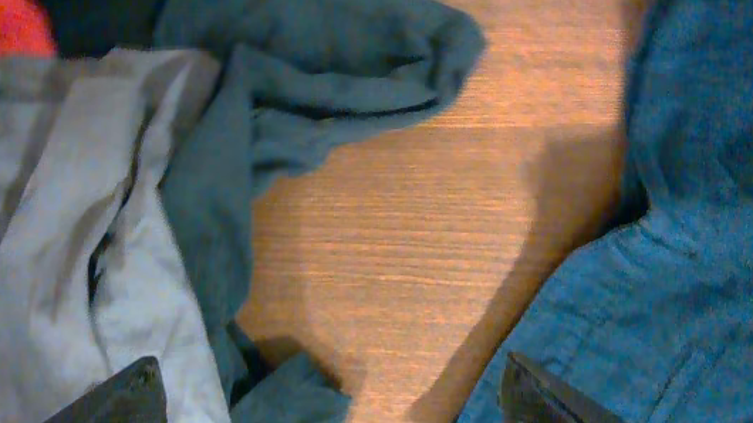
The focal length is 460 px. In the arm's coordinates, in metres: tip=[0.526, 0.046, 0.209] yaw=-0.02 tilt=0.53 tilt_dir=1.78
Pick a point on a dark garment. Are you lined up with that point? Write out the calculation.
Dark garment: pixel (348, 53)
Going straight down, the gripper lands at: (374, 286)
Error right in the image ≈ -0.017 m
Error up in the image ≈ 0.150 m
Image right, in the arm's axes = (cos(yaw), sin(yaw)) = (cos(-0.02), sin(-0.02)) = (1.000, -0.020)
Image up, in the arm's axes = (-sin(yaw), cos(yaw)) = (0.020, 1.000)
Move = error right * image right + error up * image up = -0.017 * (1.000, -0.020) + 0.150 * (0.020, 1.000) = (-0.014, 0.150) m
New position = tip + move = (0.526, 0.046) + (-0.014, 0.150) = (0.512, 0.196) m
Distance to move = sqrt((-0.014)^2 + 0.150^2) = 0.151 m
Lined up (within 0.02 m)? 0.151 >= 0.02, so no
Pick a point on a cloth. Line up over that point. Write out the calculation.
Cloth: pixel (654, 324)
Going straight down, the gripper lands at: (374, 286)
Error right in the image ≈ 0.172 m
Error up in the image ≈ -0.020 m
Image right, in the arm's axes = (cos(yaw), sin(yaw)) = (cos(-0.02), sin(-0.02)) = (1.000, -0.020)
Image up, in the arm's axes = (-sin(yaw), cos(yaw)) = (0.020, 1.000)
Move = error right * image right + error up * image up = 0.172 * (1.000, -0.020) + (-0.020) * (0.020, 1.000) = (0.172, -0.023) m
New position = tip + move = (0.526, 0.046) + (0.172, -0.023) = (0.698, 0.023) m
Distance to move = sqrt(0.172^2 + (-0.023)^2) = 0.174 m
Lined up to begin with (within 0.02 m)? 0.174 >= 0.02, so no
